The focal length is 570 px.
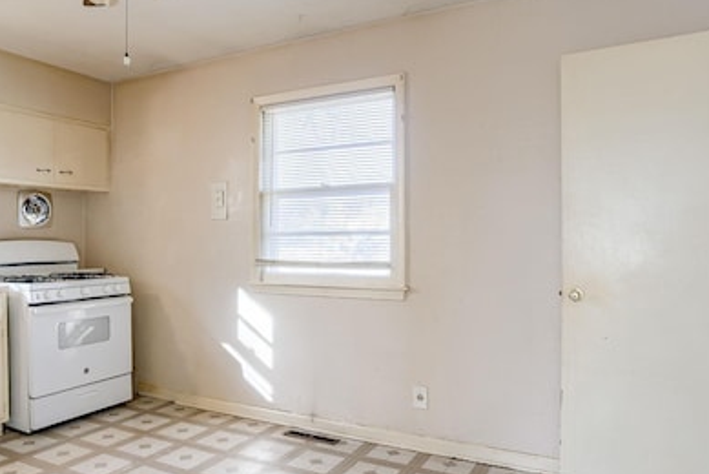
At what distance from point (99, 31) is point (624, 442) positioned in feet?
11.9

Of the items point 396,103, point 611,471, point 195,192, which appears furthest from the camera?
point 195,192

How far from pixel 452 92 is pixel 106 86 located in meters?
2.84

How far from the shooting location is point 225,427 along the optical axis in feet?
11.8

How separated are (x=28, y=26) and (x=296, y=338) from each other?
2527 millimetres

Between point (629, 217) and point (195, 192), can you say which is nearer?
point (629, 217)

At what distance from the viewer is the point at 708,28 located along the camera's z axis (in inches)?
111

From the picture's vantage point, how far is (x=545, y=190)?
306cm

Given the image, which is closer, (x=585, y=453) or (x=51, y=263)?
(x=585, y=453)

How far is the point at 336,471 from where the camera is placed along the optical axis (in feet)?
9.78

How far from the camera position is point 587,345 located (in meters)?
2.86

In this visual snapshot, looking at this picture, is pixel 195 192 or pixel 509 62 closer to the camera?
pixel 509 62

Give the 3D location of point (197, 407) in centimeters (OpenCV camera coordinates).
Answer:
(-115, 125, 400)

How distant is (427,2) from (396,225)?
122 centimetres

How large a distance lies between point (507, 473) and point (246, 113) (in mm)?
2716

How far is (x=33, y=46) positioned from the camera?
359 cm

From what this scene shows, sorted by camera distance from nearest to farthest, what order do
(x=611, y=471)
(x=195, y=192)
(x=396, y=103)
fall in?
(x=611, y=471)
(x=396, y=103)
(x=195, y=192)

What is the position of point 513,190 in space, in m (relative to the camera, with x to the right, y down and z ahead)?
(0.81, -0.24, 3.13)

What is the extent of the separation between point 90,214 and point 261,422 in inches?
90.8

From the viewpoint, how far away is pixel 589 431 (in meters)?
2.84

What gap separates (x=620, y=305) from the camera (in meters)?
2.81

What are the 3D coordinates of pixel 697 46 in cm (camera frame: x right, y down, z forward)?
(146, -82, 272)

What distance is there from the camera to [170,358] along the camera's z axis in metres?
4.15
